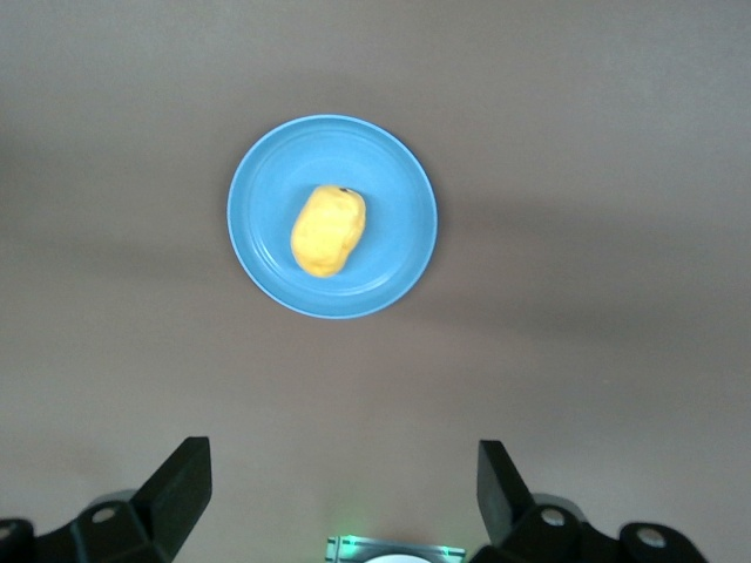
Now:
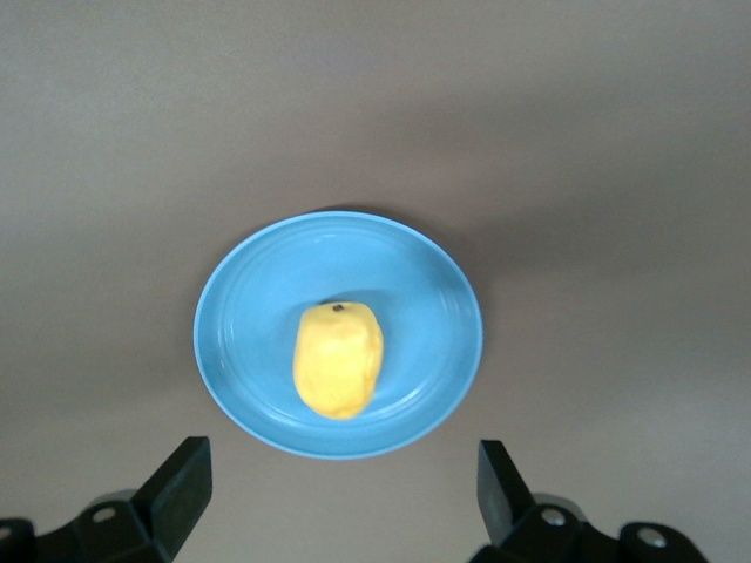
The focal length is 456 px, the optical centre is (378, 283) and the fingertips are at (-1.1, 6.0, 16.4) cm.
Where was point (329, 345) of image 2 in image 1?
[329, 209]
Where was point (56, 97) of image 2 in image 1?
out of view
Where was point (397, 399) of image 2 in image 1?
[356, 285]
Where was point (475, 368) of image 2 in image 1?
[419, 276]
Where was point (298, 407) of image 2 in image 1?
[283, 262]
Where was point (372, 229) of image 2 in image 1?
[386, 149]
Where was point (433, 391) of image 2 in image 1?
[383, 287]
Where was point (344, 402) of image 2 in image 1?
[322, 256]
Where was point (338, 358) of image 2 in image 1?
[332, 221]
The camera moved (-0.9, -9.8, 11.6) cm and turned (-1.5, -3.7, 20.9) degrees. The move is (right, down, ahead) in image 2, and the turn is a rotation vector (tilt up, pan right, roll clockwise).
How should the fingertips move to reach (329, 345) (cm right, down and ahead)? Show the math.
Same point in image 1: (329, 209)
Lens distortion: small
Corrected for the turn = (329, 209) rotated by (1.5, 3.7, -20.9) degrees = (333, 215)
Disparity in y = 215 - 345 = -130 px
Pixels from centre = 215 - 283 = -68 px
Depth = (focal length * move down - pixels from centre * move ahead) / disparity = (456 * (-9.8) - (-68) * 11.6) / (-130) = (-4468.8 - (-788.8)) / (-130) = -3680 / (-130) = 28.3 cm
Right of the camera = (x - centre x) * depth / focal length = (329 - 378) * 28.3 / 456 = -3.0 cm
Down from the camera = (y - centre y) * depth / focal length = (345 - 283) * 28.3 / 456 = 3.8 cm
From the fingertips = (right, down, depth) - fingertips = (-3.0, 3.8, 28.3) - (-1.1, 6.0, 16.4) = (-1.9, -2.2, 11.9) cm
If I closed now, would that point be between the fingertips? no
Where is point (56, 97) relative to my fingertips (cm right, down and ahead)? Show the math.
Same point in image 1: out of view, so can't triangulate
Estimated depth ~ 26.7 cm
Right of the camera ~ -19.1 cm
Down from the camera ~ -11.0 cm
From the fingertips = (right, down, depth) - fingertips = (-19.1, -11.0, 26.7) - (-1.1, 6.0, 16.4) = (-18.0, -17.0, 10.3) cm
If I closed now, would that point be between the fingertips? no
